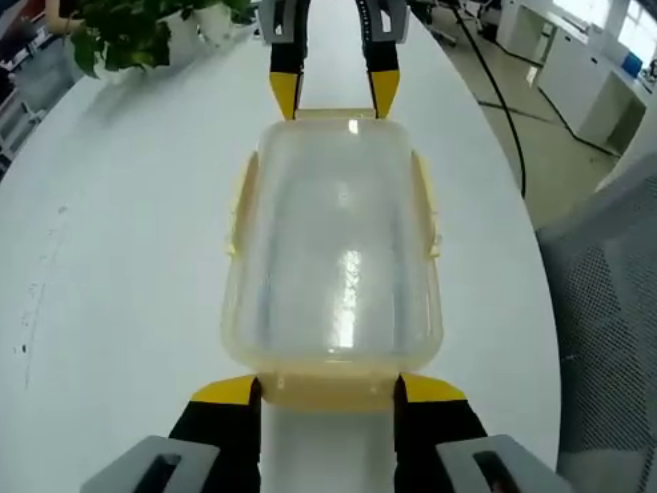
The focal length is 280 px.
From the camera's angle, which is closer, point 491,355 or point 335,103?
point 491,355

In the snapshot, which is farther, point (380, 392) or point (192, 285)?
point (192, 285)

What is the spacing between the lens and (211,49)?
1.475ft

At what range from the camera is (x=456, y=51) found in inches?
77.62

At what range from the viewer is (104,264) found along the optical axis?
0.234m

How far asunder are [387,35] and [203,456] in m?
0.225

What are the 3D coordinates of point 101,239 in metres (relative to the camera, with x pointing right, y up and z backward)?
(-0.265, 0.008, -0.251)

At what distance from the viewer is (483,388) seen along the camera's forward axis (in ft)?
0.538

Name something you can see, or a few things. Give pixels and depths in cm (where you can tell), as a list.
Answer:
- black cable [500, 95]
- white table [107, 269]: 23.1 cm
- potted green plant [147, 9]
- yellow latch [327, 392]: 11.0 cm
- grey mesh office chair [647, 309]
- clear plastic food container [333, 256]

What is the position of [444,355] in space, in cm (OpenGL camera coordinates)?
(8.2, -7.8, -18.0)

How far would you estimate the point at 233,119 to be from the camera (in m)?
0.322

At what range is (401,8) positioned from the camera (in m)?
0.126

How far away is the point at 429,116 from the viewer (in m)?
0.306

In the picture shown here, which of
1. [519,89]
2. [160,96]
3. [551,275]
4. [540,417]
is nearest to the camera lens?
[540,417]

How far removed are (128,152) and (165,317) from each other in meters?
0.275

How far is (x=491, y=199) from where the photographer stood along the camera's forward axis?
0.241 metres

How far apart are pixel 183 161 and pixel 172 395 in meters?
0.250

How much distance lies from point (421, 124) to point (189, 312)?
311 millimetres
